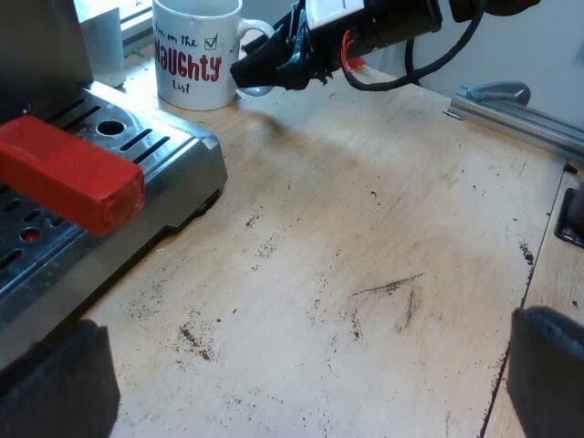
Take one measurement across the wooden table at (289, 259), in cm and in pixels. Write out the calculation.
Actual size ~ 31.2 cm
Edges: (144, 259), (534, 259)
Size in pixels = 534 - 144 = 390 px
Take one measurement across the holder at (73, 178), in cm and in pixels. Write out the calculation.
Actual size ~ 2.5 cm
Edges: (50, 211), (83, 140)
Size in pixels = sqrt((83 - 50)**2 + (211 - 140)**2) = 78 px
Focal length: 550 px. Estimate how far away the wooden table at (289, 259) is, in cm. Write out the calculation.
Distance from the camera = focal length * actual size / size in pixels = 550 * 31.2 / 390 = 44.0 cm
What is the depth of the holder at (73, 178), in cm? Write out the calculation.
Distance from the camera = focal length * actual size / size in pixels = 550 * 2.5 / 78 = 17.6 cm
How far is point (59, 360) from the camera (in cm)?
9.9
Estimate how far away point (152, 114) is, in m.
0.43
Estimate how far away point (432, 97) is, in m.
0.64
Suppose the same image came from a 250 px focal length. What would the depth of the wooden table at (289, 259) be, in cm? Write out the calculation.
Distance from the camera = focal length * actual size / size in pixels = 250 * 31.2 / 390 = 20.0 cm
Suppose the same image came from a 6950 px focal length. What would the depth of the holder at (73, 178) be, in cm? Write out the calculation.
Distance from the camera = focal length * actual size / size in pixels = 6950 * 2.5 / 78 = 222.8 cm
